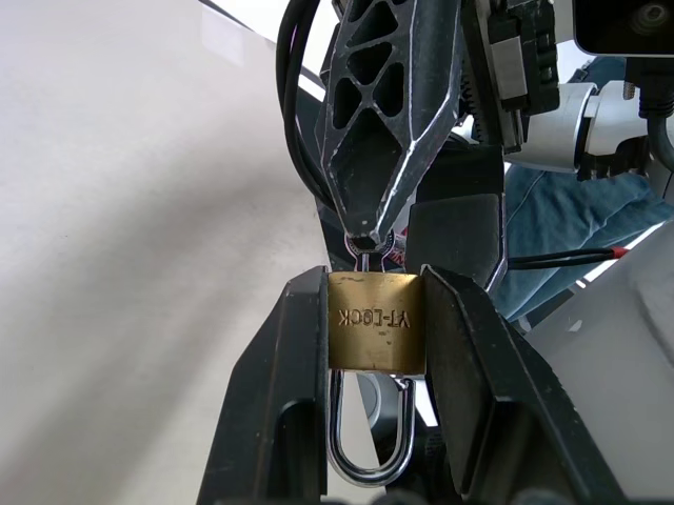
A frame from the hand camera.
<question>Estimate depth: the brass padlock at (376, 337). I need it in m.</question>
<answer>roughly 0.094 m</answer>
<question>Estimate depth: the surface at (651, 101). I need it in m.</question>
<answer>roughly 0.138 m</answer>
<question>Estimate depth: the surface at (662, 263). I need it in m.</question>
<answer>roughly 0.234 m</answer>
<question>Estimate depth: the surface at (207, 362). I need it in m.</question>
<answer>roughly 0.253 m</answer>
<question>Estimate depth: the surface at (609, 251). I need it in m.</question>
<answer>roughly 0.282 m</answer>
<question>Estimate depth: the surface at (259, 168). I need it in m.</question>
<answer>roughly 0.412 m</answer>
